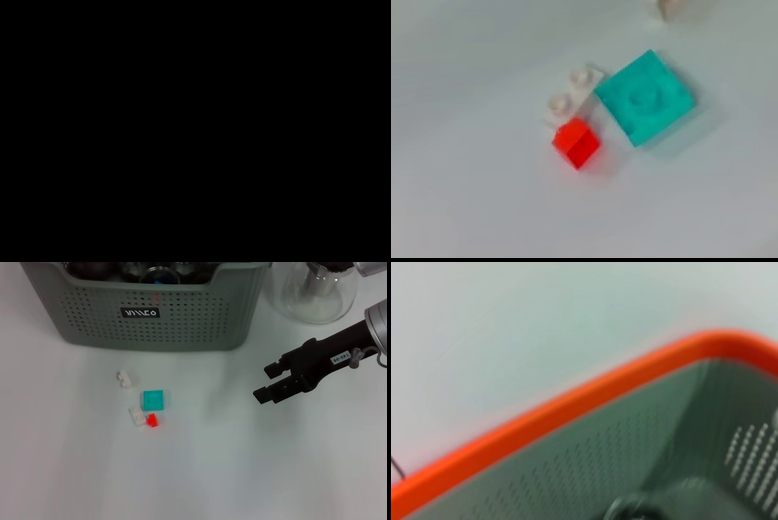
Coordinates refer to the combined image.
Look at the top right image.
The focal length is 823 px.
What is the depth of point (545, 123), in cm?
37.2
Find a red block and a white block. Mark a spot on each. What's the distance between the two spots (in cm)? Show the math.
Red block: pixel (575, 143), depth ≈ 34.2 cm
White block: pixel (572, 92), depth ≈ 36.5 cm
Gap across the image ≈ 2.0 cm
Depth gap = 36.5 - 34.2 = 2.3 cm
Total distance = √(gap across the image² + depth gap²) = √(2.0² + 2.3²) = 3.0 cm
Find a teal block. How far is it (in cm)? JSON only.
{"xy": [645, 97], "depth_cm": 35.0}
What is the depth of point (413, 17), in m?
0.45
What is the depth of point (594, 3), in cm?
40.4
